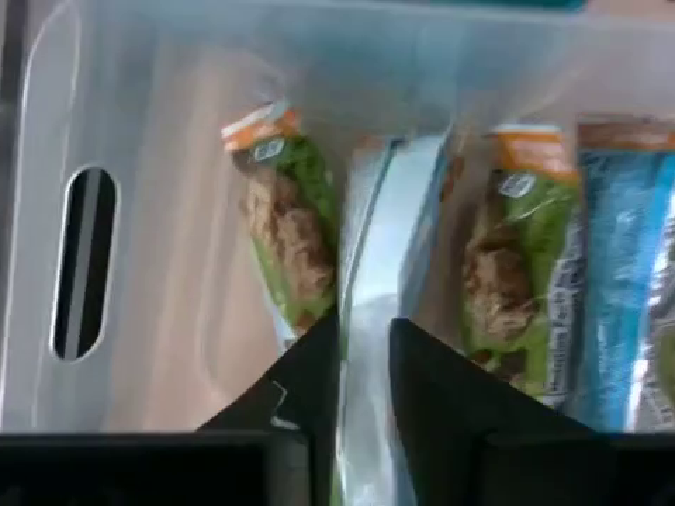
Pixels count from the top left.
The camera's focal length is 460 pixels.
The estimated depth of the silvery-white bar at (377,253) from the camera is 11 cm.
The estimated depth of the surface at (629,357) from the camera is 11 cm.
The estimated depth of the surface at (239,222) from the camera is 18 cm.
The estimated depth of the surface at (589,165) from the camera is 12 cm.
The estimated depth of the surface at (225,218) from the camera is 18 cm.
